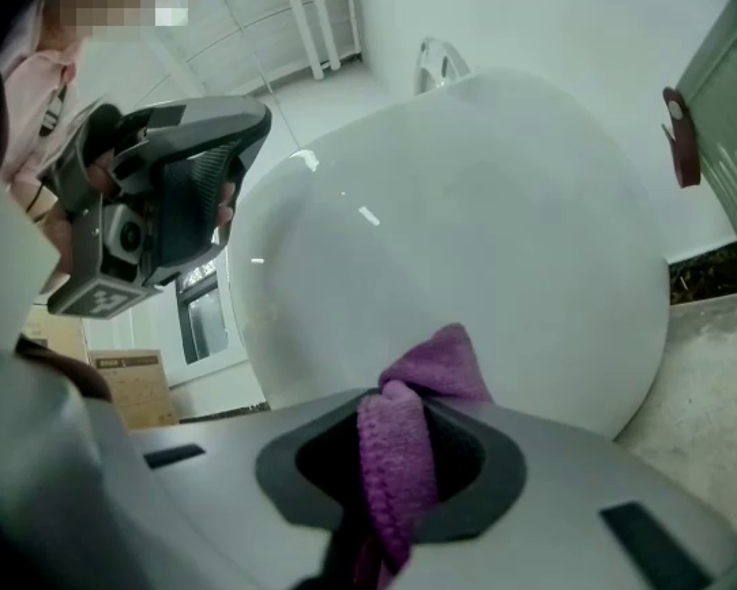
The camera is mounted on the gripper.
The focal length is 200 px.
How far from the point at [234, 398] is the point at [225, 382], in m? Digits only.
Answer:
0.111
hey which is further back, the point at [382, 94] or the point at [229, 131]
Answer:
point at [382, 94]
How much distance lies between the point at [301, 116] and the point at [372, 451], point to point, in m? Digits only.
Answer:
2.030
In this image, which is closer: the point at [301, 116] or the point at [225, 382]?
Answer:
point at [225, 382]
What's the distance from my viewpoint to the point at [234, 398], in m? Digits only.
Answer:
1.039
